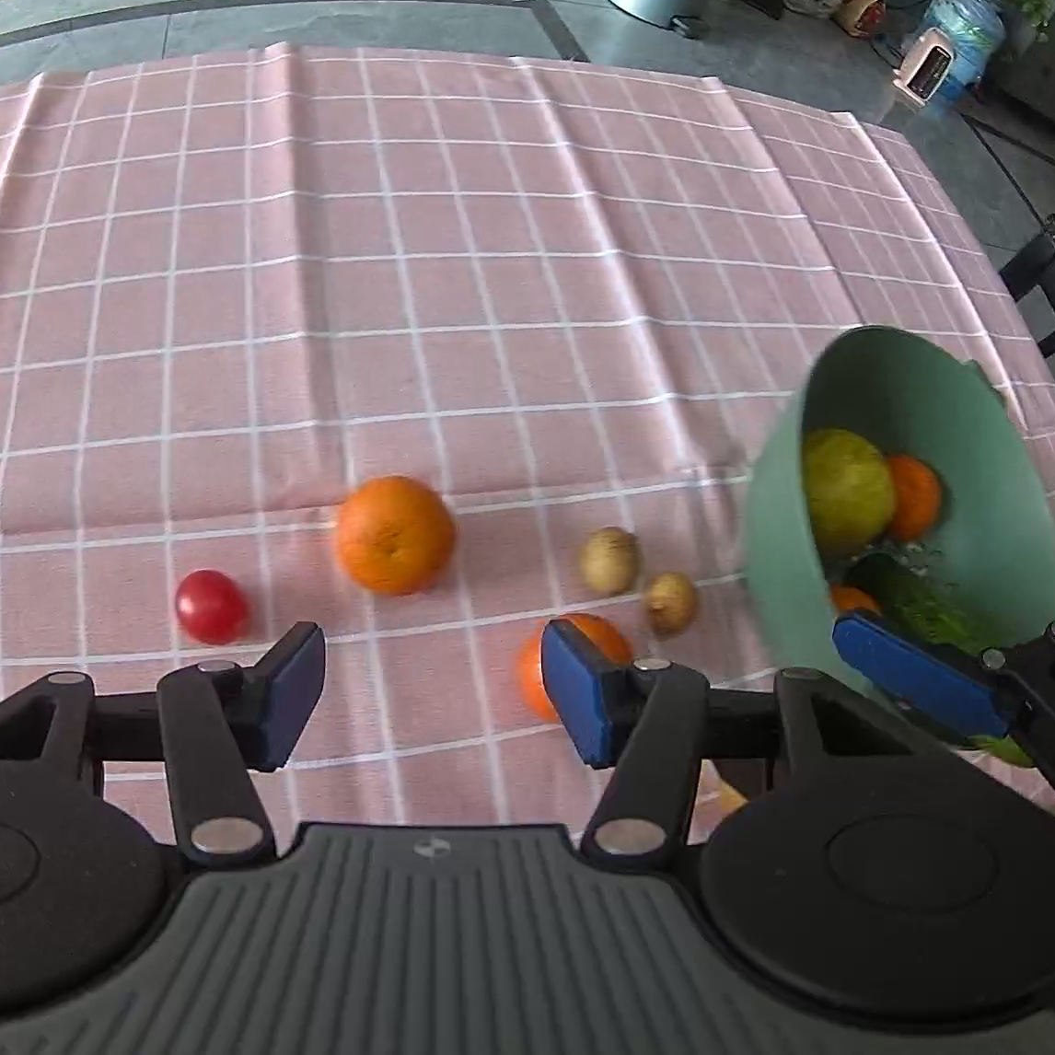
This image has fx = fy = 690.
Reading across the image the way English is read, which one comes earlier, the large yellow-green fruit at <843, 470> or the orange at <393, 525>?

the orange

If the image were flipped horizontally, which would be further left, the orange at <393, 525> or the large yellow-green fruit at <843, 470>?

the large yellow-green fruit

